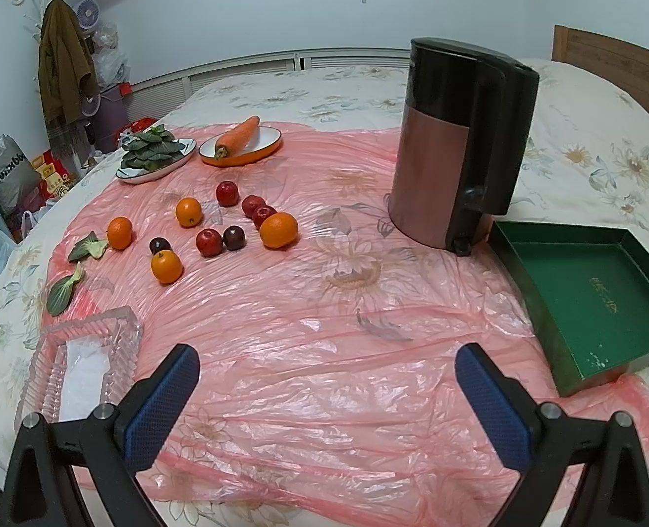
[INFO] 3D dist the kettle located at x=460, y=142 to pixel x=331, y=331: 8.7 inches
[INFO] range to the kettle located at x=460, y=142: 10.6 inches
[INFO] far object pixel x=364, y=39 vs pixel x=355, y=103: pixel x=364, y=39
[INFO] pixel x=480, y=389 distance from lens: 3.1 inches
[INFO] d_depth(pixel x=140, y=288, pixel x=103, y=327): 2.2 inches
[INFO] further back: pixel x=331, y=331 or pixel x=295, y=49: pixel x=295, y=49
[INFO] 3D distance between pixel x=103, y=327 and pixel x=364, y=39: 80.4 inches
